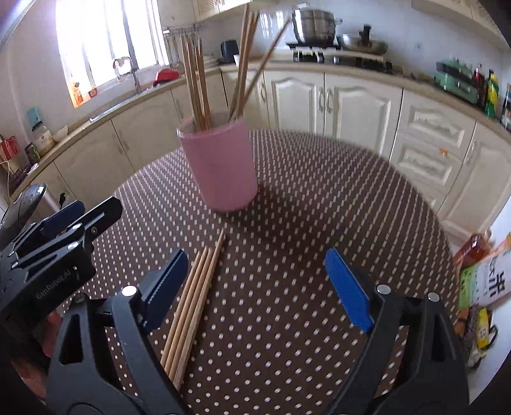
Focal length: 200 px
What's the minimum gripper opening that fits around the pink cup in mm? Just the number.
73

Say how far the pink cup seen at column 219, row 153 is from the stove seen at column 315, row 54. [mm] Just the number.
1166

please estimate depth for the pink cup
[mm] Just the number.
197

